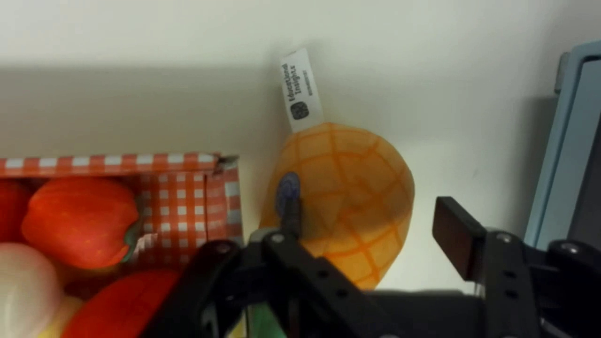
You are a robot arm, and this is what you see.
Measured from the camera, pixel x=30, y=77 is twenty-one centimetres away.
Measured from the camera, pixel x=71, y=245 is sixteen centimetres away.
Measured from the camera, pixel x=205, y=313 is nine centimetres away.
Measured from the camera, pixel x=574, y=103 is nineteen centimetres away.
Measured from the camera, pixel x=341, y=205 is fifteen centimetres away.
